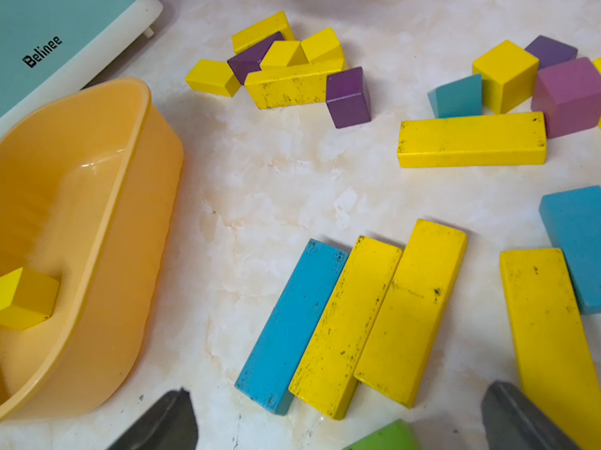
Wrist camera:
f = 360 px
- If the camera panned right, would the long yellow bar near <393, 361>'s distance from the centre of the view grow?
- No
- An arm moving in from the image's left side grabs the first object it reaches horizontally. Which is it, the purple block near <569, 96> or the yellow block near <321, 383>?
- The yellow block
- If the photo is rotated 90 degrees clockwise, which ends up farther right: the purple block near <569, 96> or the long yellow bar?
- The purple block
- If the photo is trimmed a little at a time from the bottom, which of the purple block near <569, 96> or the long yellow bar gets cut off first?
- The long yellow bar
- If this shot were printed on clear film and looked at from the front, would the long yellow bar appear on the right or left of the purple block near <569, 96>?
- Left
